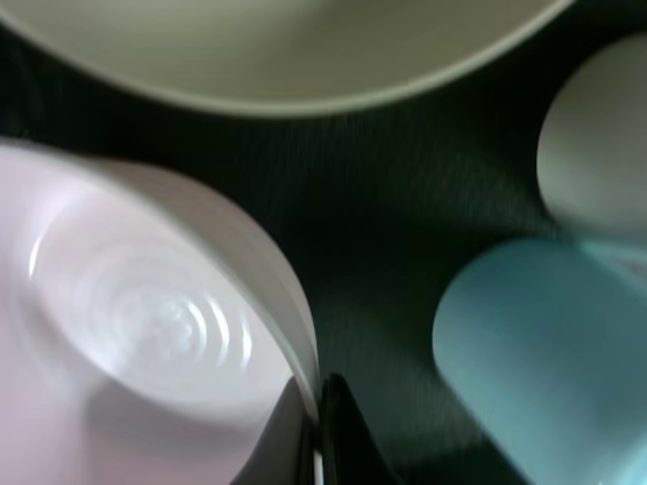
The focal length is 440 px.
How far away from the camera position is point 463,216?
0.16 meters

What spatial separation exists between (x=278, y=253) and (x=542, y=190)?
0.10 metres

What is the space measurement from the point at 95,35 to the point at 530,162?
0.469 feet

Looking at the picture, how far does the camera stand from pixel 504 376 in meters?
0.13

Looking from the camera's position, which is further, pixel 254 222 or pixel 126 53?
pixel 254 222

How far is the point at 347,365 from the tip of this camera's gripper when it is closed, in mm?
81

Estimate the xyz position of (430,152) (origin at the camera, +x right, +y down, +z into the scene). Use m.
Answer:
(0.038, -0.032, 0.155)

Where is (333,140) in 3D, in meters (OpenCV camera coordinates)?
(0.003, -0.035, 0.152)

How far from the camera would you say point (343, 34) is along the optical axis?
0.439ft

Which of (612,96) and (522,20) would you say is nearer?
(522,20)

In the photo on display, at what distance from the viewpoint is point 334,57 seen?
0.408 ft

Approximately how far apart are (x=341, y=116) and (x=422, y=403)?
0.12 meters

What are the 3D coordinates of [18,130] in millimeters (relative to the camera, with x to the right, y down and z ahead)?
(-102, -38, 145)

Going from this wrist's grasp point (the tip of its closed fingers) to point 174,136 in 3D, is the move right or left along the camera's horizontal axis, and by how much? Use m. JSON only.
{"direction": "left", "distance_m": 0.049}

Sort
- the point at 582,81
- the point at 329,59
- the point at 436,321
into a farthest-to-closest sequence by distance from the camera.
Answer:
the point at 436,321 > the point at 582,81 > the point at 329,59

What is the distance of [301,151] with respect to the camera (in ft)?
0.50

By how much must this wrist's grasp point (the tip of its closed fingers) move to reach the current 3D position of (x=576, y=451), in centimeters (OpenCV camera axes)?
(6.2, 1.6, 0.9)

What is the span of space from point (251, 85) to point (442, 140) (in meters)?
0.07

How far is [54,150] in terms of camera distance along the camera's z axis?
14.8 cm

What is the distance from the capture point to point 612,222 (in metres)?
0.14

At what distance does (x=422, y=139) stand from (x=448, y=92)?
0.02 metres

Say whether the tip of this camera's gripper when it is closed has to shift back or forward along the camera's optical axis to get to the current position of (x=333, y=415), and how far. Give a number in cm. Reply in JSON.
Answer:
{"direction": "back", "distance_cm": 2.2}

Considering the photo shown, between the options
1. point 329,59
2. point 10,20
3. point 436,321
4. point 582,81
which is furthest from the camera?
point 436,321

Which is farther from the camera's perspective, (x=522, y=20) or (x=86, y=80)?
(x=86, y=80)

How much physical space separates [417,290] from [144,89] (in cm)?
11.5

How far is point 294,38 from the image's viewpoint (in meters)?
0.14

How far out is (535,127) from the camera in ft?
0.51
